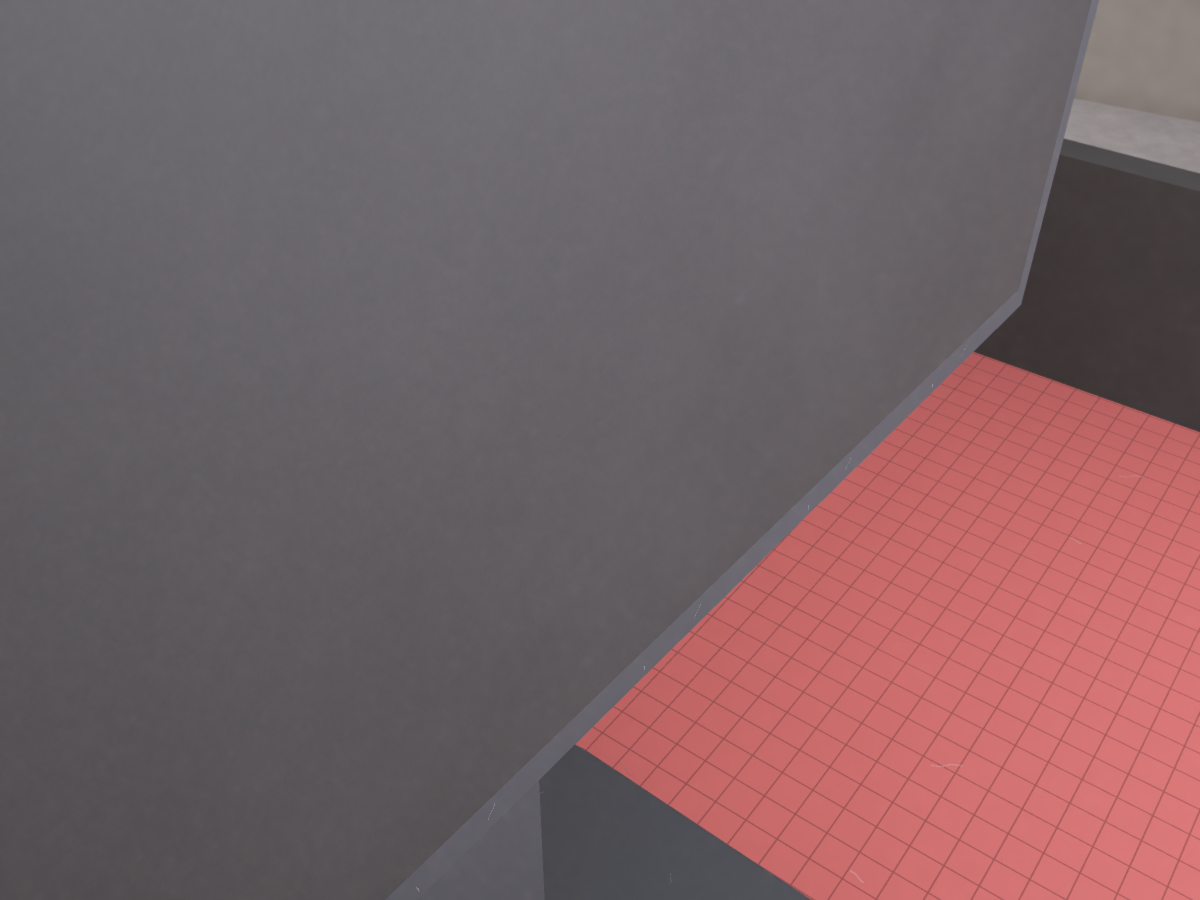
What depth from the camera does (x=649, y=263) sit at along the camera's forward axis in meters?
0.227

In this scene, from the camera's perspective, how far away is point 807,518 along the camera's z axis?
56.5cm

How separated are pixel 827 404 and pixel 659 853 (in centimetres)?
17.8

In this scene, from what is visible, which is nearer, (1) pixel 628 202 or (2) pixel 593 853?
(1) pixel 628 202

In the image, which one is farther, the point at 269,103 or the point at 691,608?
the point at 691,608

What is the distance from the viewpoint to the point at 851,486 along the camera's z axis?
58.4 cm

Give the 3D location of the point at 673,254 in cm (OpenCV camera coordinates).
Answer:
(1.4, -3.8, 23.3)

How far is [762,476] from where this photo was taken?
313 millimetres

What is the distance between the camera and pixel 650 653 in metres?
0.302

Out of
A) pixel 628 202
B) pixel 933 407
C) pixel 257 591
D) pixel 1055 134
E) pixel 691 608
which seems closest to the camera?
pixel 257 591

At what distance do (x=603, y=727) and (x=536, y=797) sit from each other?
0.165 meters

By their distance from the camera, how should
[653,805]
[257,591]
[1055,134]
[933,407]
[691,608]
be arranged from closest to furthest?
[257,591]
[691,608]
[1055,134]
[653,805]
[933,407]

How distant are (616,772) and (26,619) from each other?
0.319m

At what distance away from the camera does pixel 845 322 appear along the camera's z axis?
1.038 feet

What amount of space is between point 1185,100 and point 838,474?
3244mm

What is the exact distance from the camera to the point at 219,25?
135mm

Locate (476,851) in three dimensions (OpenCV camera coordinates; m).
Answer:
(-0.030, 0.097, 0.291)

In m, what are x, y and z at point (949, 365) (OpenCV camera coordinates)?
(0.119, -0.029, 0.407)

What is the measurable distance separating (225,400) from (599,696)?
0.507 feet

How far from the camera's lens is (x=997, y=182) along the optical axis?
369mm

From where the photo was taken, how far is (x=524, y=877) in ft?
1.048

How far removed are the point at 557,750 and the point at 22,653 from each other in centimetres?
15.4

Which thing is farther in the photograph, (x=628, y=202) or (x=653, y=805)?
(x=653, y=805)
